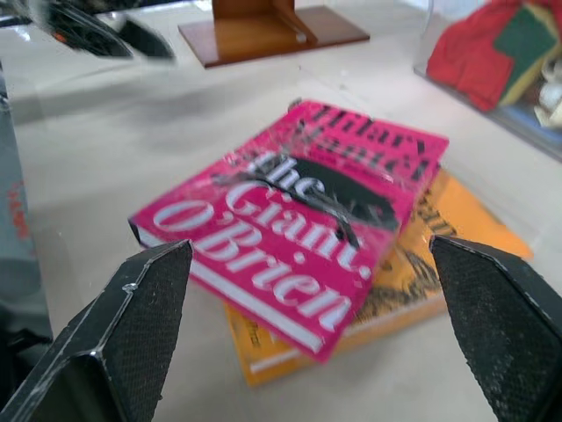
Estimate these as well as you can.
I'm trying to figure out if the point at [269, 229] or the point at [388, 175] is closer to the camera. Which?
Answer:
Closer: the point at [269, 229]
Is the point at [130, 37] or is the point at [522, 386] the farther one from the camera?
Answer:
The point at [130, 37] is the more distant one.
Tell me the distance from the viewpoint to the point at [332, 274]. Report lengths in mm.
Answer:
It's 211 mm away.
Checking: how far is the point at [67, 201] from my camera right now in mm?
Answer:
I'd estimate 328 mm.
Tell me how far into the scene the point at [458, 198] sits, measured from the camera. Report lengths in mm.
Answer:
It's 300 mm away.
